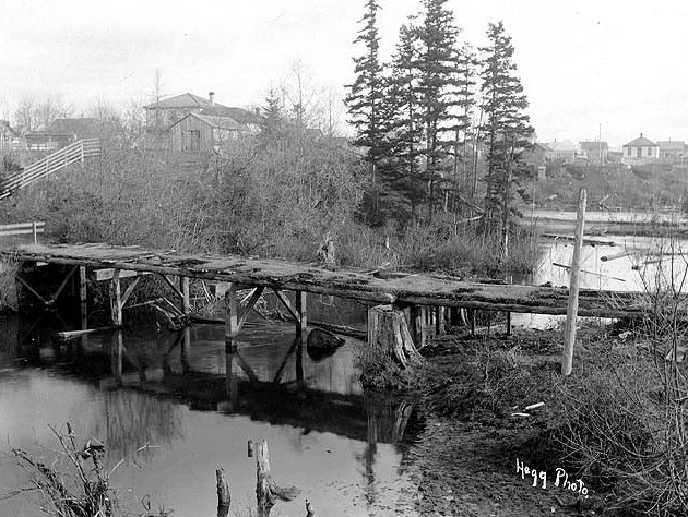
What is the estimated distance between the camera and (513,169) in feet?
129

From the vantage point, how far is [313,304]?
25.8 m

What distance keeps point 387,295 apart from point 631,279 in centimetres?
1358

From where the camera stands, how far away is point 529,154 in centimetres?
6412

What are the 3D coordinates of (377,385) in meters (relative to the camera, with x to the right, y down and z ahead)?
(0.63, 2.42, 14.81)

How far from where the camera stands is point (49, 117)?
2156 inches

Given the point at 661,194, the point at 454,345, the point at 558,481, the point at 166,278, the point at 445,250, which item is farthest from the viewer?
the point at 661,194

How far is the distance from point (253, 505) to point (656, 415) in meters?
4.94

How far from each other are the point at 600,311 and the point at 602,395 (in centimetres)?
366

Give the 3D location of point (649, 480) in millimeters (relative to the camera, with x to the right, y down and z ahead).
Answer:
(3104, 2260, 7923)

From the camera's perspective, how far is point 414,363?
15181mm

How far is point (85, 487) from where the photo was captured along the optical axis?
8.03m

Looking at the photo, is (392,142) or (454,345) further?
(392,142)

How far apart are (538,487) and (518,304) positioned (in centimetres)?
490

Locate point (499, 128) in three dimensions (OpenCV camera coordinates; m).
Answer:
(7.97, -6.68, 39.87)

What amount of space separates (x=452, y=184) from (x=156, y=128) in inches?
633

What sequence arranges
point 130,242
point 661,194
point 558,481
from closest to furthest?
1. point 558,481
2. point 130,242
3. point 661,194

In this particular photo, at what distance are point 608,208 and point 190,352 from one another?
36.5 meters

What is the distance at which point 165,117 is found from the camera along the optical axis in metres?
51.4

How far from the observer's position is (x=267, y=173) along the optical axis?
109 feet

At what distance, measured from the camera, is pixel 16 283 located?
23.5 m

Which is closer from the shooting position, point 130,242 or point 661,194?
point 130,242

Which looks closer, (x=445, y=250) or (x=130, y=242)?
(x=130, y=242)
